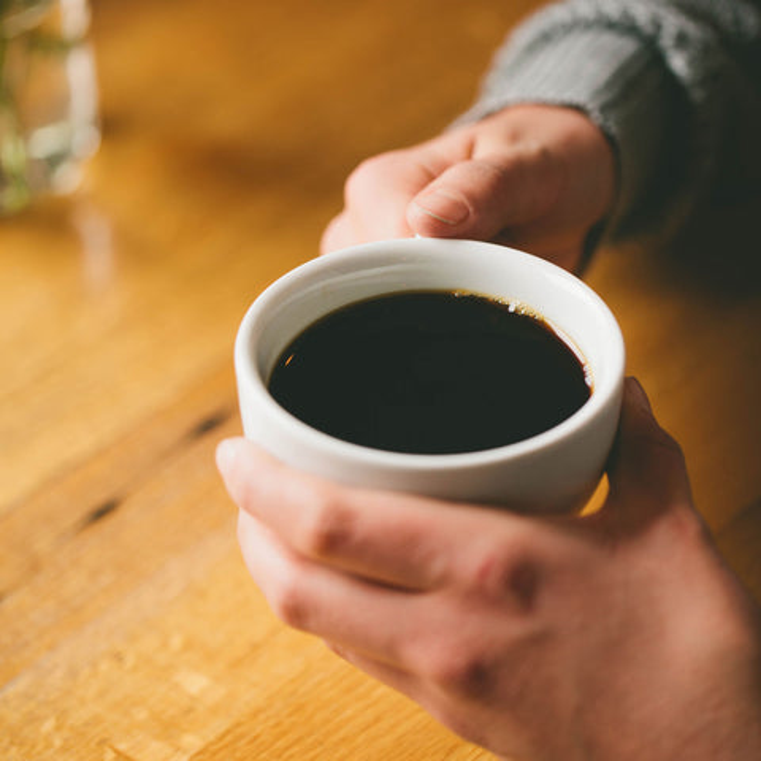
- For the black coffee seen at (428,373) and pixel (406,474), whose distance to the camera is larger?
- The black coffee seen at (428,373).
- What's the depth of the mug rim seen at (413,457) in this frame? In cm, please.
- 32.9cm.
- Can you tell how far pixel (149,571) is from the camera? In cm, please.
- 43.9cm.
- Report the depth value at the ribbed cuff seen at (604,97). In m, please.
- 0.517m.
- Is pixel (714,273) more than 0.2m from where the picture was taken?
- Yes.
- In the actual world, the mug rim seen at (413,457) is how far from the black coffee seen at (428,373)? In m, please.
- 0.064m.
